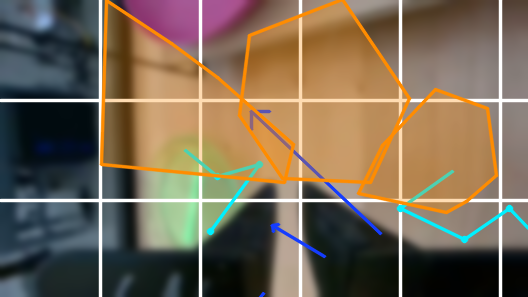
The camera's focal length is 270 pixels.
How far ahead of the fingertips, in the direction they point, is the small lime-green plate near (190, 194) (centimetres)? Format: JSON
{"value_cm": 17.2}
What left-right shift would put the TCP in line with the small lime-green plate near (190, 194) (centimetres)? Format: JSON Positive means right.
{"right_cm": -9.7}
